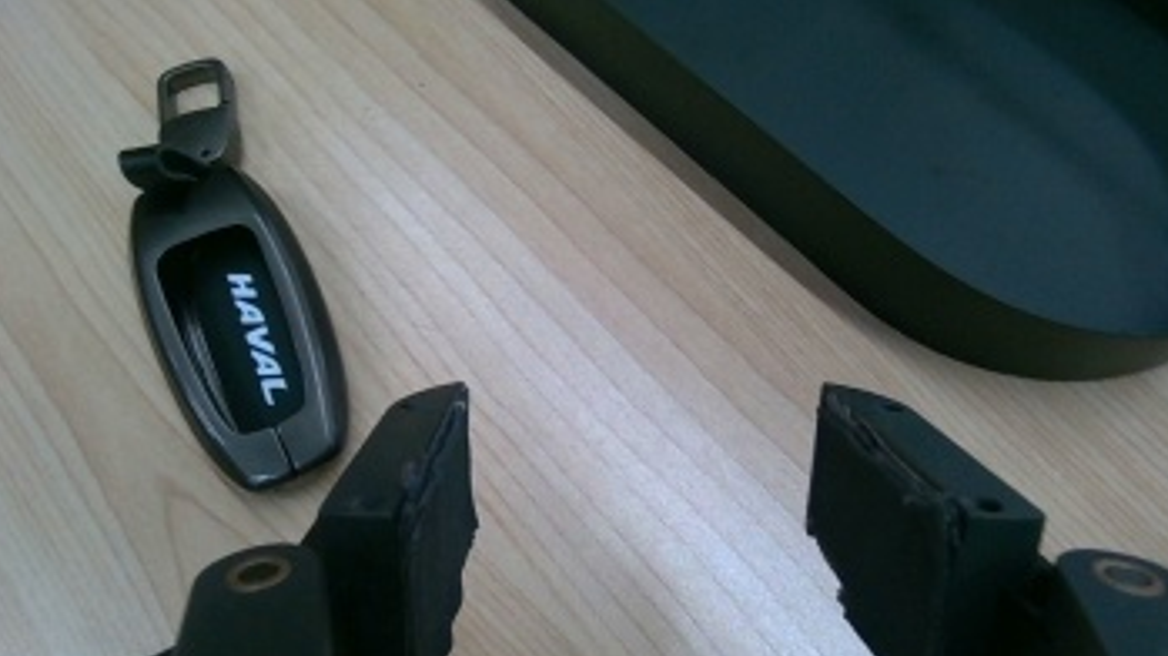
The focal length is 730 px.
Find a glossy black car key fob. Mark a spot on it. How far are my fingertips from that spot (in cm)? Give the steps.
Where the fingertips would meet: pixel (638, 440), depth: about 11.2 cm
Glossy black car key fob: pixel (229, 292), depth: about 17.8 cm
Forward = object depth - fingertip depth = 17.8 - 11.2 = 6.6 cm
Right of the fingertips: about -9.5 cm
Down from the fingertips: about -3.2 cm
Straight-line distance = sqrt(forward^2 + right^2 + down^2) = sqrt(6.6^2 + (-9.5)^2 + (-3.2)^2) = 12.0 cm
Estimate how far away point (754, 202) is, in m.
0.205
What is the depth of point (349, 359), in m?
0.190
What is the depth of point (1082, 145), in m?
0.217
